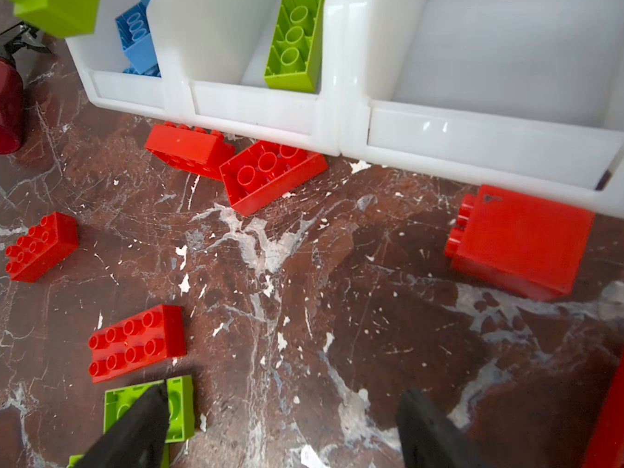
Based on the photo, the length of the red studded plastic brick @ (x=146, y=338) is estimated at 6.8 centimeters.
